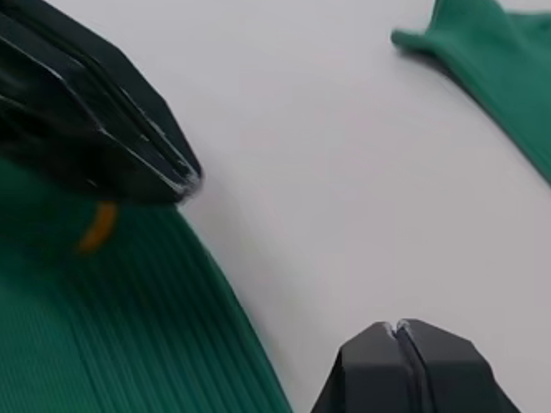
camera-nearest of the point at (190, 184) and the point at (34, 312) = the point at (190, 184)
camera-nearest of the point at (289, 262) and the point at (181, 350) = the point at (181, 350)
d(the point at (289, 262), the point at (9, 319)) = 7 cm
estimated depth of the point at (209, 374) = 14 cm
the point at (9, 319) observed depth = 15 cm
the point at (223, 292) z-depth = 16 cm
